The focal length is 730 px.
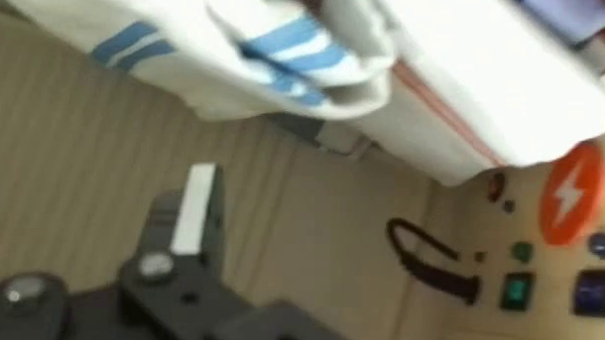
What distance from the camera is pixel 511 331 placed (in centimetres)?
28.0

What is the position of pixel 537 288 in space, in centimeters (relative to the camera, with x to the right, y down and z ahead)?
(8.5, 4.3, 27.1)

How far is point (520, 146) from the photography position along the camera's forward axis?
251 millimetres

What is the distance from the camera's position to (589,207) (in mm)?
250

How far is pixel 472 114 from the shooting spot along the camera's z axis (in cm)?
25.3

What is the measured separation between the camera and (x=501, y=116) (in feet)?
0.799

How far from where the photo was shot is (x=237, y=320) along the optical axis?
0.314ft

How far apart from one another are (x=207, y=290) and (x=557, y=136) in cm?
16.4

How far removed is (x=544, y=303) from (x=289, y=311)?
0.615 feet

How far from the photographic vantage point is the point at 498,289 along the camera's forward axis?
30.0cm

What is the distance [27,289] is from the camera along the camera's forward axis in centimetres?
10.4

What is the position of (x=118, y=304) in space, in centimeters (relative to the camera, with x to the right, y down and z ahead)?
(-2.8, 2.1, 11.3)

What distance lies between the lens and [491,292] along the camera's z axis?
1.002ft

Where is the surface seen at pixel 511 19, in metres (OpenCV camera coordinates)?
(0.063, -0.046, 0.220)

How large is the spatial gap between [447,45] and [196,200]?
0.404 ft
